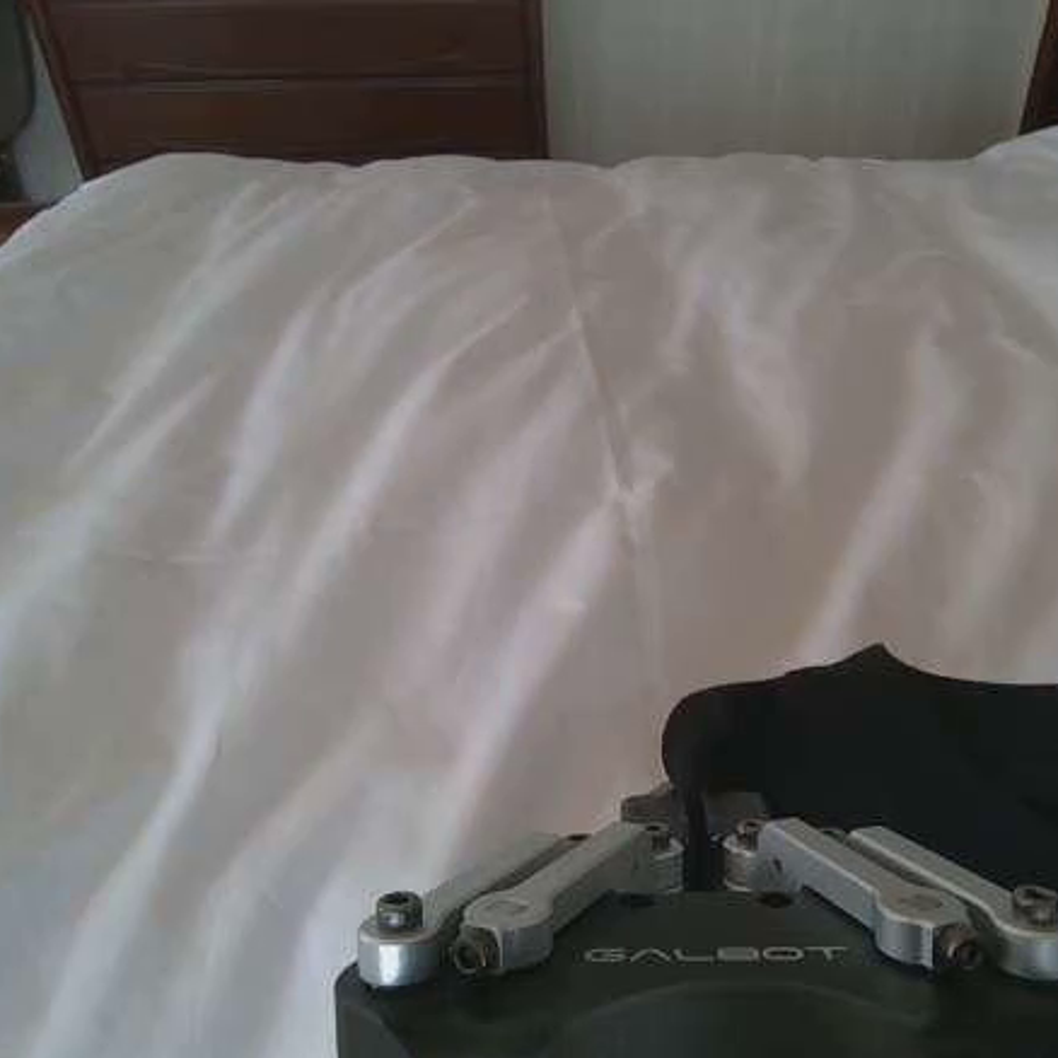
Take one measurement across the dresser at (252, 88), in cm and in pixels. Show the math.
Actual size ≈ 110.7 cm
Opposite edges: (56, 88), (542, 88)
Apparent size = 542 - 56 = 486 px
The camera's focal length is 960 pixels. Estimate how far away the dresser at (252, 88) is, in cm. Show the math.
Distance = focal length · actual size / apparent size = 960 · 110.7 / 486 = 218.7 cm
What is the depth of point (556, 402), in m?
0.57
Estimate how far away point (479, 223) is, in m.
0.84
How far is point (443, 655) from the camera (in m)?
0.40
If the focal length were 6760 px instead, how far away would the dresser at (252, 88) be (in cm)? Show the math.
Distance = focal length · actual size / apparent size = 6760 · 110.7 / 486 = 1539.8 cm
